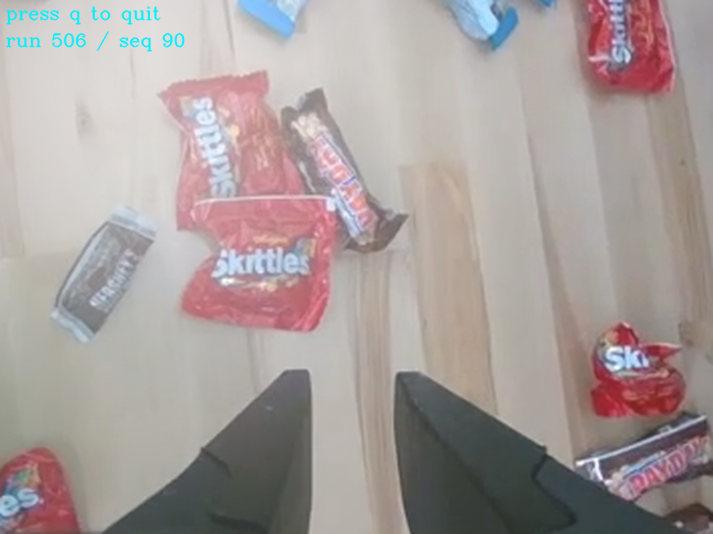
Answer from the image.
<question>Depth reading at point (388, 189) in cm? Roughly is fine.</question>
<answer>About 38 cm.</answer>
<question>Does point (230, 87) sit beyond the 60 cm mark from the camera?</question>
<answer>Nope.</answer>
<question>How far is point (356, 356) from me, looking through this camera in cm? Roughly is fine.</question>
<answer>About 36 cm.</answer>
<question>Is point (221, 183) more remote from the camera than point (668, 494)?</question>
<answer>Nope.</answer>
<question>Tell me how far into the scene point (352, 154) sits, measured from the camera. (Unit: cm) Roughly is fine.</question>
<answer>About 37 cm.</answer>
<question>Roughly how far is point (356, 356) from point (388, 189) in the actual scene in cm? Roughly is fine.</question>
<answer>About 10 cm.</answer>
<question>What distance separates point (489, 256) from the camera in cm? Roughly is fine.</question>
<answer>About 40 cm.</answer>
